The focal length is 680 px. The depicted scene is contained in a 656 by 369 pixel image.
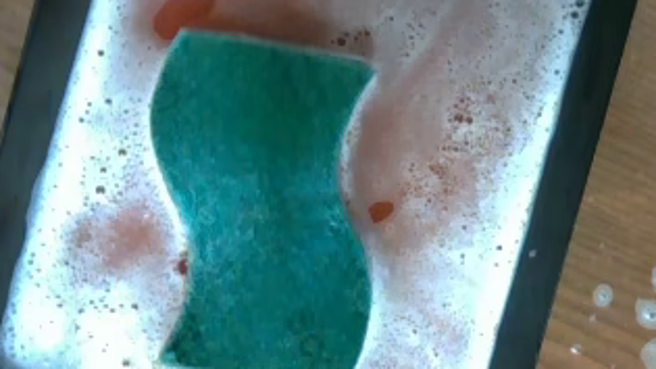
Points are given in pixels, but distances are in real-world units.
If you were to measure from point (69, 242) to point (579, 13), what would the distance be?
208 mm

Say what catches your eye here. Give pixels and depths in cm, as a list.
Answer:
- green sponge (265, 211): 23.2 cm

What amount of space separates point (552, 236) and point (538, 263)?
0.012 meters

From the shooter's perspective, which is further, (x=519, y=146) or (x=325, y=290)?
(x=519, y=146)

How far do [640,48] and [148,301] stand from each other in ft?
0.722

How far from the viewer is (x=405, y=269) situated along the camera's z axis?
25.9 centimetres

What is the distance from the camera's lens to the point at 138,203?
0.250 meters

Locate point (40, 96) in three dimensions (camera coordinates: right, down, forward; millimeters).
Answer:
(-88, -27, 234)

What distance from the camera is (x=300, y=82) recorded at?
0.241 m

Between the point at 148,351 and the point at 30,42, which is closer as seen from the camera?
the point at 30,42

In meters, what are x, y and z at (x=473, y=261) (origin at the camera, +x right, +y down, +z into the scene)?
(0.058, 0.030, 0.262)

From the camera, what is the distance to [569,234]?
0.803 ft

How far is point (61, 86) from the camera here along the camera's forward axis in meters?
0.243

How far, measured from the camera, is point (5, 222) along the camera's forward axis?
0.234 meters

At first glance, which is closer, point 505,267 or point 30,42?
point 30,42

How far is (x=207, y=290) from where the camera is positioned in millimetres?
237

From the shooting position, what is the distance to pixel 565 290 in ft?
0.903

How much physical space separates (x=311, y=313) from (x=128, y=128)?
89 mm
